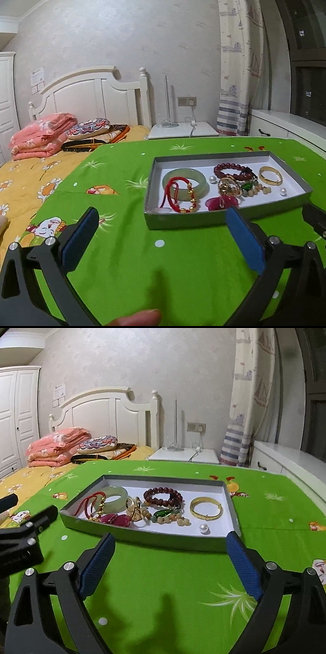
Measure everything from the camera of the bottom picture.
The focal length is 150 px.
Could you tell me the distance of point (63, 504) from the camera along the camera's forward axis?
309 millimetres

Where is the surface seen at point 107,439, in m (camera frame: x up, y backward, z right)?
(0.418, -1.174, -0.465)

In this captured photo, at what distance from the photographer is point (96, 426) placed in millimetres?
1480

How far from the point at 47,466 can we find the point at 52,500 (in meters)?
1.252

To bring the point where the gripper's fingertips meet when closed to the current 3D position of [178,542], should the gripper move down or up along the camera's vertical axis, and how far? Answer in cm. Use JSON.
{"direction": "down", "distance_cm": 2.8}

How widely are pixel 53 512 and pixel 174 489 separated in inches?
10.08

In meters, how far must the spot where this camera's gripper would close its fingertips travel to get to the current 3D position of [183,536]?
0.061

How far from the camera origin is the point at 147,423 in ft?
4.544

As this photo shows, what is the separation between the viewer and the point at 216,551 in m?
0.190

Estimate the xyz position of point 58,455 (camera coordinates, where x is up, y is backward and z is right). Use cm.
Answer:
(32.7, -116.4, -96.1)

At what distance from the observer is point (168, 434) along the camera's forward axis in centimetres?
141.1

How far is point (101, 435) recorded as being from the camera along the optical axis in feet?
5.002

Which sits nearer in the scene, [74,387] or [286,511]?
[286,511]

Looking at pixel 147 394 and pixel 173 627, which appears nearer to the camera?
pixel 173 627

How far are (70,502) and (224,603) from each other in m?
0.295

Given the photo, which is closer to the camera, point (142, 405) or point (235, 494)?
point (235, 494)

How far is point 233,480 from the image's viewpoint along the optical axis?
39.8cm

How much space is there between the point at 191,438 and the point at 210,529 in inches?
50.84

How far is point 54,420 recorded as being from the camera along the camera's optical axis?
1.564m

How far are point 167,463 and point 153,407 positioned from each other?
1016 mm

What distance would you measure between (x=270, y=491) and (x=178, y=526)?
281 mm

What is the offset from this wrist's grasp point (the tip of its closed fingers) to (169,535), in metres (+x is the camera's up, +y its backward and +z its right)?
(-0.016, -0.059, 0.000)

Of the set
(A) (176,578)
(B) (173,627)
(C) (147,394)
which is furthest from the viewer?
(C) (147,394)

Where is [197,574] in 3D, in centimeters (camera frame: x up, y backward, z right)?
(-10.1, -16.5, 4.1)

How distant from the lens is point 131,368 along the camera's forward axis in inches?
45.71

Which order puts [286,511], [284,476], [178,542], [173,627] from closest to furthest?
[173,627] → [178,542] → [286,511] → [284,476]

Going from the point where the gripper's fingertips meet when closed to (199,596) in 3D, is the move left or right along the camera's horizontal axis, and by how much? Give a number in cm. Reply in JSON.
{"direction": "right", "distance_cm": 3.0}
